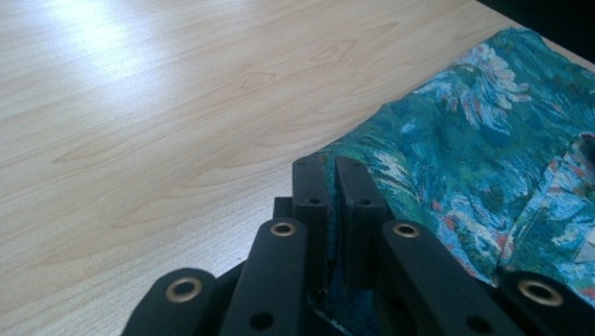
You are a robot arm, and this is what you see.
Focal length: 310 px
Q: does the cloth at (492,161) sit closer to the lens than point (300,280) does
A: nope
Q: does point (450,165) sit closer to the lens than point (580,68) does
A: yep
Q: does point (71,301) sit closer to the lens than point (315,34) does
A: yep
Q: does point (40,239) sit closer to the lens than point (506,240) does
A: yep
